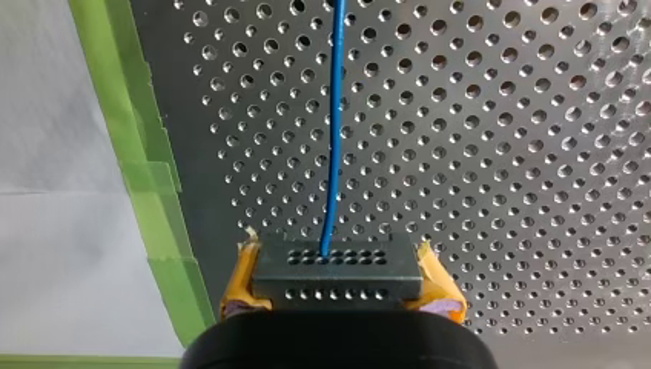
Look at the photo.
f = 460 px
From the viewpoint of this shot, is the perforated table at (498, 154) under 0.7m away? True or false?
true

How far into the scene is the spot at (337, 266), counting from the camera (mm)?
Close to 115mm.

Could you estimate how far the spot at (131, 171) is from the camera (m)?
Its depth is about 0.345m.

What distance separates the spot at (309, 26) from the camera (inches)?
Approximately 10.8in.

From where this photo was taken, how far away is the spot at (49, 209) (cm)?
Somewhere near 38.2cm.

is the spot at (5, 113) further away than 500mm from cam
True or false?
false

